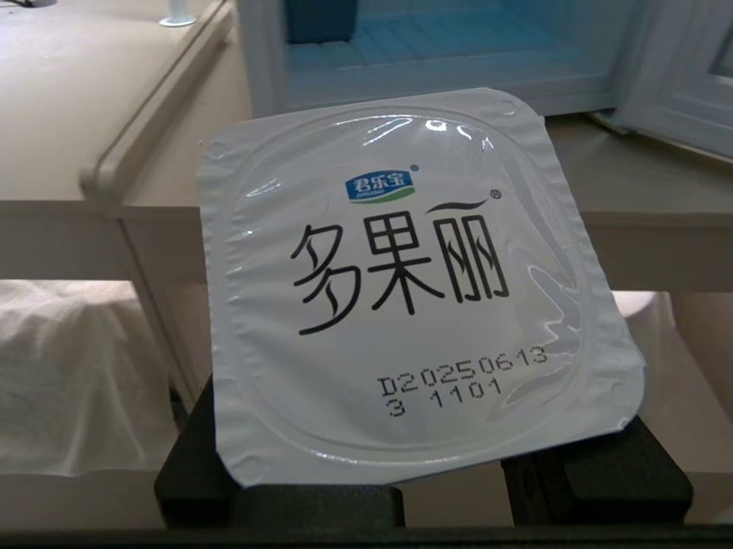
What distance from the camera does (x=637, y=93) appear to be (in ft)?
1.50

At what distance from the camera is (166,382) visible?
76.5 centimetres

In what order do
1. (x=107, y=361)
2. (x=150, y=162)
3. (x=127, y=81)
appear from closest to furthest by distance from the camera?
(x=150, y=162)
(x=127, y=81)
(x=107, y=361)

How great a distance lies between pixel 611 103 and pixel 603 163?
0.294 ft

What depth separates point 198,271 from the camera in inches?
18.47

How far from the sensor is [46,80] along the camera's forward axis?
59.6 centimetres

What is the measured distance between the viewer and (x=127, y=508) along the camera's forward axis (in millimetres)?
888

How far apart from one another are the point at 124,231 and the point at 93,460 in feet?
1.64

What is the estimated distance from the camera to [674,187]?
0.45 meters

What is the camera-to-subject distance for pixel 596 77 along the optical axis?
49.0 cm

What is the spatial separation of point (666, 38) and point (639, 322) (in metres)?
0.39

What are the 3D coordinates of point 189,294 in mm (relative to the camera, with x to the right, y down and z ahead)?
(-203, 23, 560)

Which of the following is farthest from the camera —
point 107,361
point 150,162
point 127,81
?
point 107,361

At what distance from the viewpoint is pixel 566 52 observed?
521mm

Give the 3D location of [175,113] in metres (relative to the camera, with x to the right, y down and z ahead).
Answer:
(-0.206, -0.174, 0.526)

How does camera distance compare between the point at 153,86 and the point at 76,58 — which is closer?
the point at 153,86

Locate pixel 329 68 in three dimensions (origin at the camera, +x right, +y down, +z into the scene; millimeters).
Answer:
(-37, -203, 486)

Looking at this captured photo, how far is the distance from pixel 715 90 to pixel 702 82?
0.01 metres

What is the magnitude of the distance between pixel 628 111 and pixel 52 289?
79.7 centimetres

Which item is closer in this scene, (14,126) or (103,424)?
(14,126)

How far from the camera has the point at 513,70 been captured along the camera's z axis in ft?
1.62

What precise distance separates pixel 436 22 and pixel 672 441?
74.1cm

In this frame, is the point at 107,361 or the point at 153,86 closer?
the point at 153,86
